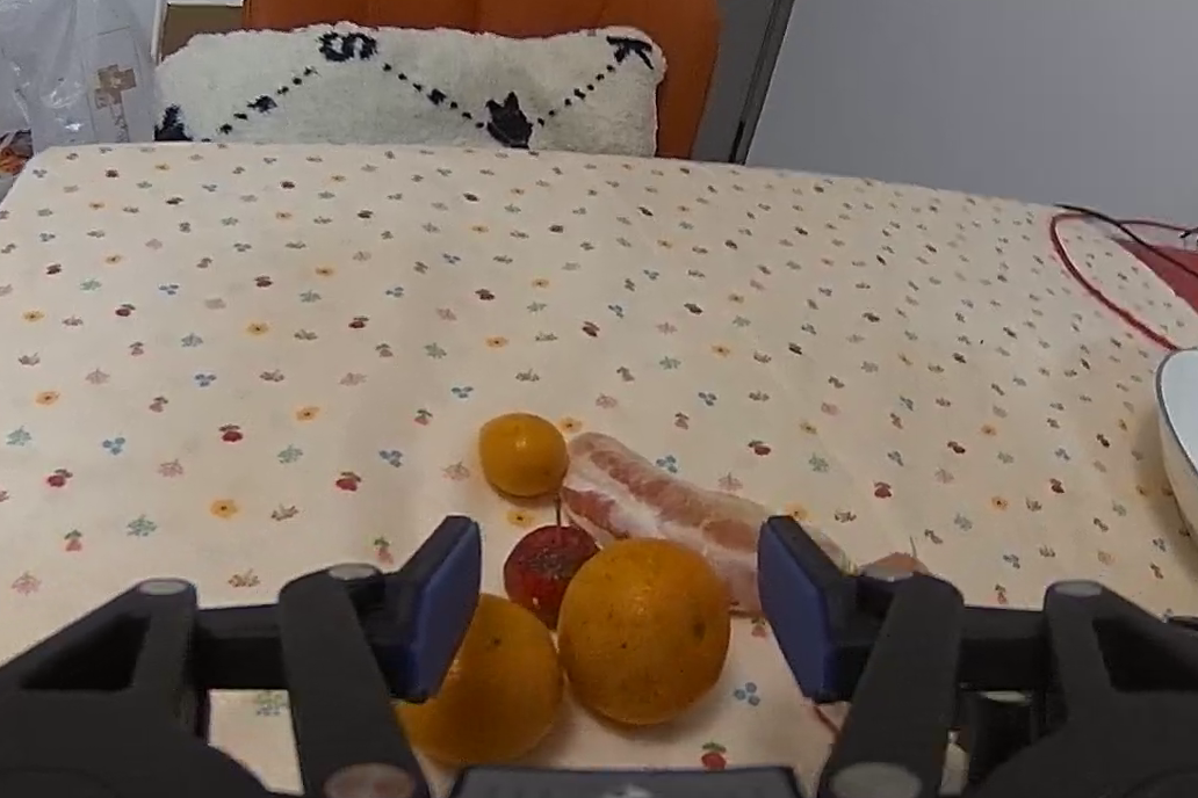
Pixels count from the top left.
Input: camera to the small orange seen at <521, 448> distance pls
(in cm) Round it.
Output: 24 centimeters from the camera.
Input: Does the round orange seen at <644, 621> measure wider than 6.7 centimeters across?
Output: no
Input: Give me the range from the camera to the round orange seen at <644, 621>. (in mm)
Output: Roughly 180 millimeters.
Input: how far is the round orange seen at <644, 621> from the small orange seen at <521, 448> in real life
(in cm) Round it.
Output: 8 centimeters
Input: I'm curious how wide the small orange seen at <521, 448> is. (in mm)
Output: Probably around 25 millimeters.
